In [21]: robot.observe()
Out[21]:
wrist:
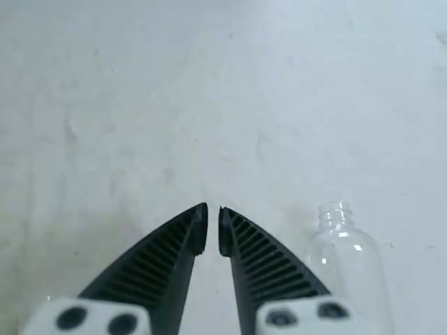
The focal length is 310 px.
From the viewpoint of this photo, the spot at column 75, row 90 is 0.215 m away.
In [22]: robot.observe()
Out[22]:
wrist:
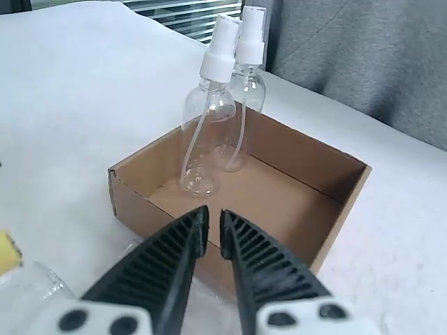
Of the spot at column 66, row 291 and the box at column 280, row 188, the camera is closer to the spot at column 66, row 291.
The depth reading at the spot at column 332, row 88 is 0.485 m.
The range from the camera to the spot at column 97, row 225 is 0.248 m.
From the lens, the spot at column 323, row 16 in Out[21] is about 0.326 m away.
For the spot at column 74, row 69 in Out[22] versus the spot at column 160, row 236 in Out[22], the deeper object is the spot at column 74, row 69 in Out[22].
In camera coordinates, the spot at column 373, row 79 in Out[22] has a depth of 0.436 m.
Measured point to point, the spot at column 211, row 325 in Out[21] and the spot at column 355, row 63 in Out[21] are 0.262 m apart.
